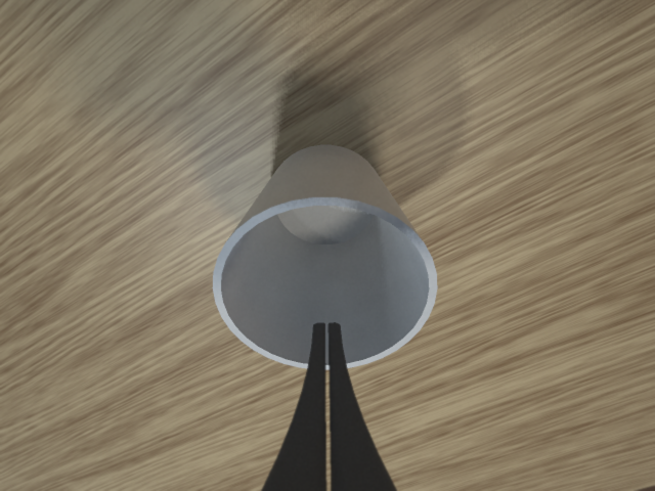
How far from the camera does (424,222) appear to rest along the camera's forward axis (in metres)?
0.235

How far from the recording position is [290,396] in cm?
31.8

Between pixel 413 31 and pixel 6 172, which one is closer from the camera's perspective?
pixel 413 31

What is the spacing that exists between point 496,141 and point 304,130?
0.092 m

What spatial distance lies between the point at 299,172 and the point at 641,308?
0.235 meters

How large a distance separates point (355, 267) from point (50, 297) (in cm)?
18.7

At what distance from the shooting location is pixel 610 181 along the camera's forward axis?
222 mm

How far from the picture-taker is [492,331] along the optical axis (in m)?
0.281

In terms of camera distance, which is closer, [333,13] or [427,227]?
[333,13]

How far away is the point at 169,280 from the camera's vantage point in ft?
0.846

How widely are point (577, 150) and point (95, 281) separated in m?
0.269

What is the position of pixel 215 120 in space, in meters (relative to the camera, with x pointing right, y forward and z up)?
(-0.052, 0.204, 0.058)

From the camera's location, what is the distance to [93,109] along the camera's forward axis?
0.661ft

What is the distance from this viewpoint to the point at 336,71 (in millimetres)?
192

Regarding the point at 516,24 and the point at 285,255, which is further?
the point at 285,255

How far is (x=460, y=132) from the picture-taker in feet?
0.680

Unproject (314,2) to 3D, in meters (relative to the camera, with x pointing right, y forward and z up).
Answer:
(-0.005, 0.177, 0.098)
